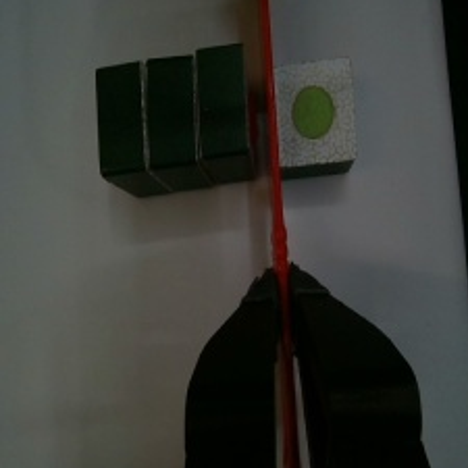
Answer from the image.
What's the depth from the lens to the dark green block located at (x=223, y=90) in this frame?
About 13.1 centimeters.
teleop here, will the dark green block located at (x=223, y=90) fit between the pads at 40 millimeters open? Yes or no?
Yes.
